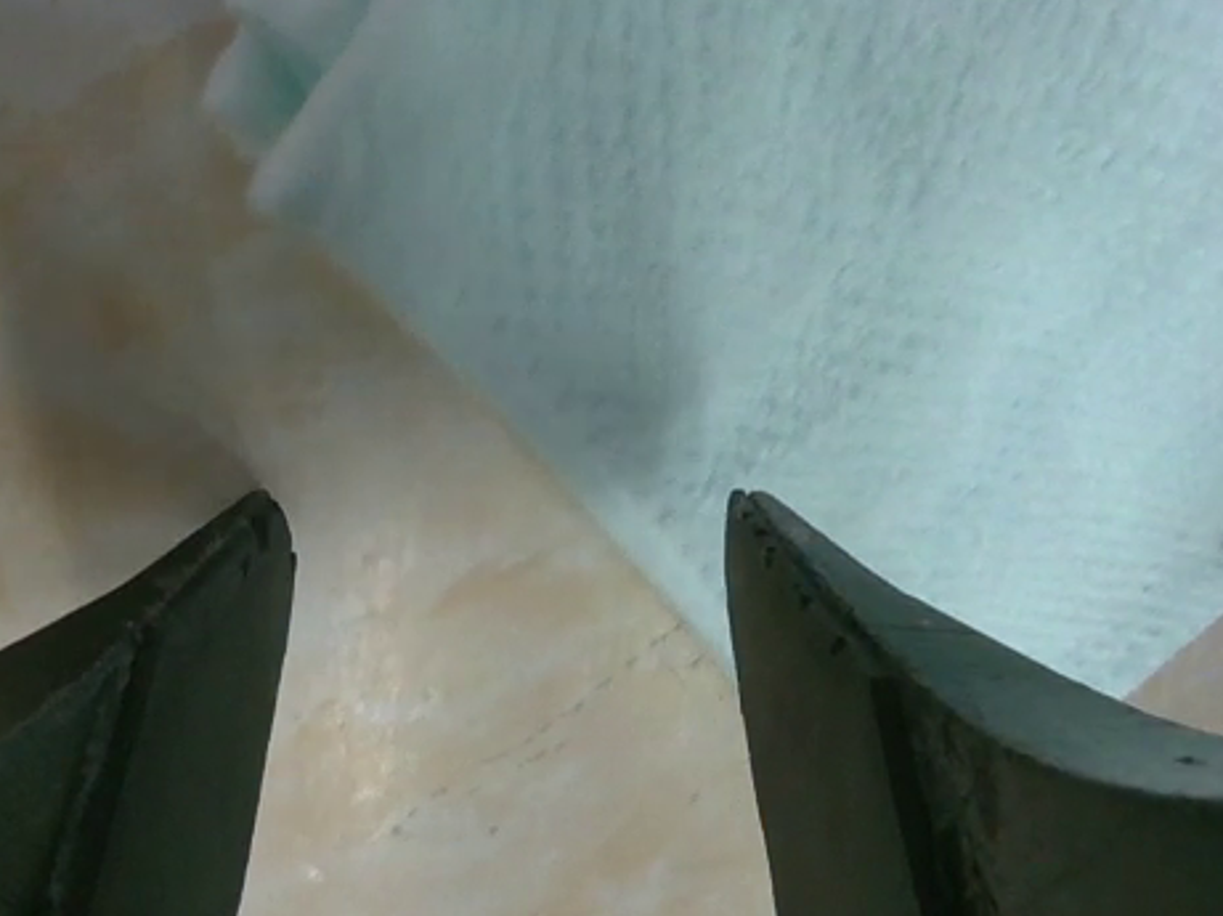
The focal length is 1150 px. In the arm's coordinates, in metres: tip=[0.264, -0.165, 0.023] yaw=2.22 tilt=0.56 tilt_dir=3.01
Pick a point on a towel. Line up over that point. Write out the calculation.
Towel: at (778, 70)
Spot straight below the gripper: (461, 467)
Offset right in the image ≈ 0.042 m
Offset up in the image ≈ 0.052 m
Image right, in the arm's axes = (cos(yaw), sin(yaw)) = (cos(2.22), sin(2.22)) = (-0.605, 0.797)
Image up, in the arm's axes = (-sin(yaw), cos(yaw)) = (-0.797, -0.605)
Move = offset right · image right + offset up · image up = 0.042 · (-0.605, 0.797) + 0.052 · (-0.797, -0.605) = (-0.067, 0.002) m
Goal = tip + move = (0.264, -0.165) + (-0.067, 0.002) = (0.197, -0.163) m
Length of the move = √((-0.067)² + 0.002²) = 0.067 m
Already lined up (within 0.02 m)? 0.067 ≥ 0.02, so no
